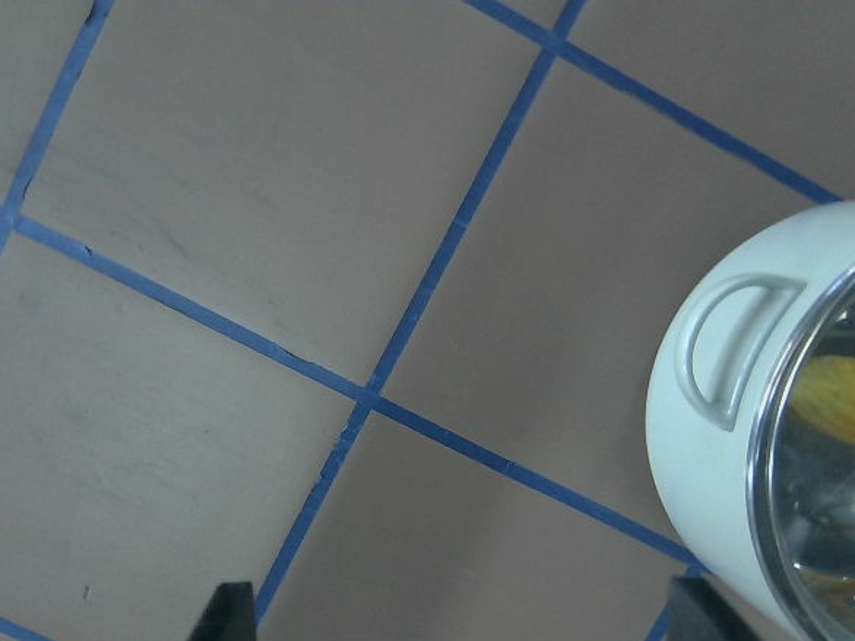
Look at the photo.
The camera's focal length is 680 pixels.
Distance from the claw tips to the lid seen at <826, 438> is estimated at 31.3 centimetres.
